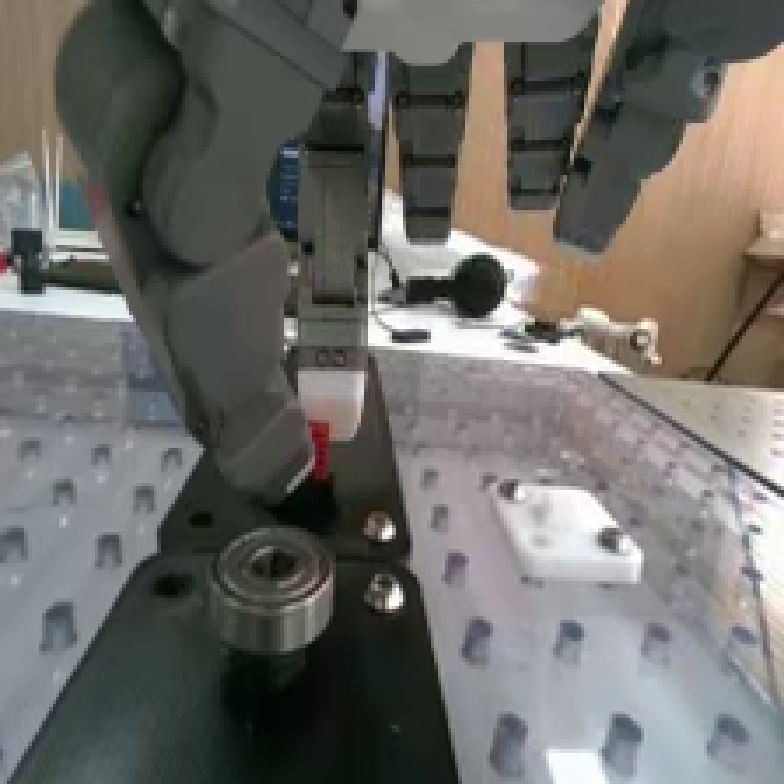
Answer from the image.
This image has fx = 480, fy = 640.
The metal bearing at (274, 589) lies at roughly 8.6 centimeters from the camera.
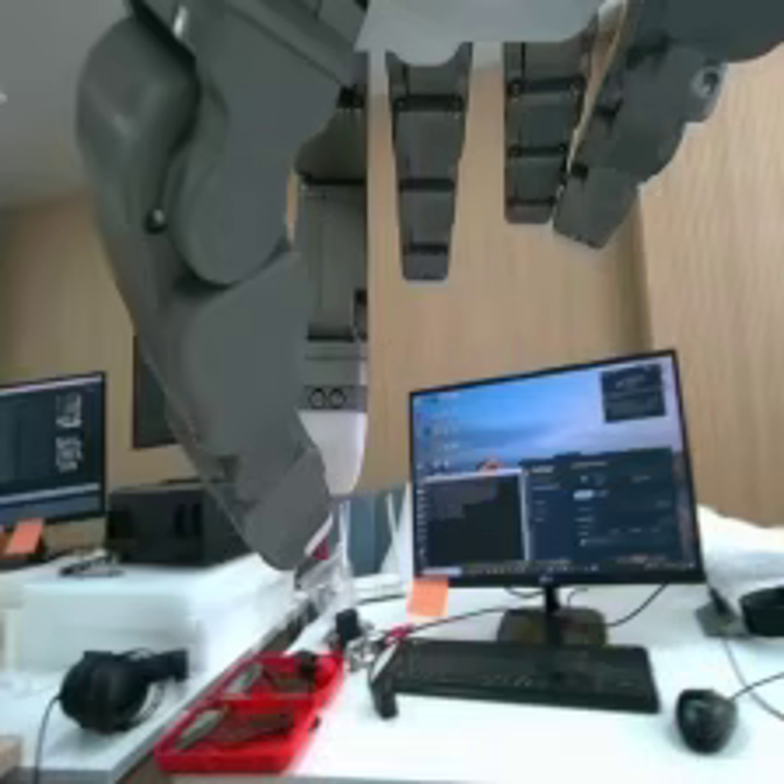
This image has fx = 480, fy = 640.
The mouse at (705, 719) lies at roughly 59.6 centimeters from the camera.
